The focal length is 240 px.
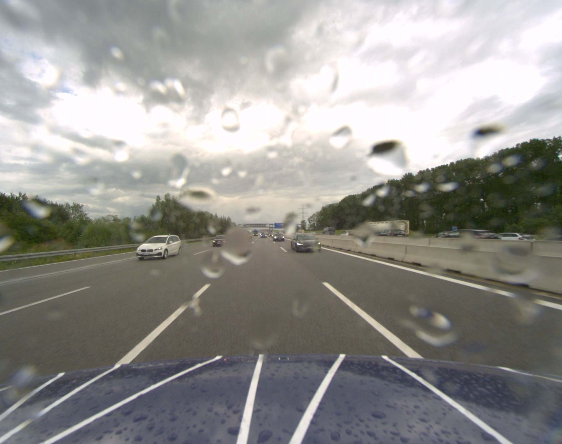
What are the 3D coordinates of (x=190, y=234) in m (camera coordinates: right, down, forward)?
(-19.30, 2.64, 49.10)

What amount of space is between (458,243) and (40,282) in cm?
2025

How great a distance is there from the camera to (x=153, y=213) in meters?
44.9

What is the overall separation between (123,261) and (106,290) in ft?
31.9

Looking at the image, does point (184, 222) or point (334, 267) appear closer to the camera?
point (334, 267)

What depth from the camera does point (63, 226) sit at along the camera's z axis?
48687 mm

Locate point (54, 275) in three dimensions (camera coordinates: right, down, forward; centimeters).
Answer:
(-1019, 240, 985)

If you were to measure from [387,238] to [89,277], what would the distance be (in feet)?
71.7

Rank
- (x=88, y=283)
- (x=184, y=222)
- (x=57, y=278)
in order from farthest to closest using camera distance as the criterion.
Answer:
(x=184, y=222) → (x=57, y=278) → (x=88, y=283)

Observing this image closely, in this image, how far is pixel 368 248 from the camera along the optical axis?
15.7 meters

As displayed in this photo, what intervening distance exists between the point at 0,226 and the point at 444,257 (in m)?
51.7

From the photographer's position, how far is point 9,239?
101 ft

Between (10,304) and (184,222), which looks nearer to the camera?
(10,304)

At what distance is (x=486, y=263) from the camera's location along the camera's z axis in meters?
7.58

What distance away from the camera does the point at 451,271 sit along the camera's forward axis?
344 inches

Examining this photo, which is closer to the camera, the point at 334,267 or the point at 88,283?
the point at 88,283

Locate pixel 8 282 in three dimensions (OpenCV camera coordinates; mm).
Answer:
(-10544, 2328, 8319)

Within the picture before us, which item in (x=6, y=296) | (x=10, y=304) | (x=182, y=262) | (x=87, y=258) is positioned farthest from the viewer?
(x=87, y=258)

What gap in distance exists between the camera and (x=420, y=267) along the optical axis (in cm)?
1043

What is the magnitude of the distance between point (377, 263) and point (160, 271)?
34.3ft

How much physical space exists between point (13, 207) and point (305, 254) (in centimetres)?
5801

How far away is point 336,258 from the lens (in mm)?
14231

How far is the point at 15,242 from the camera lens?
3117cm
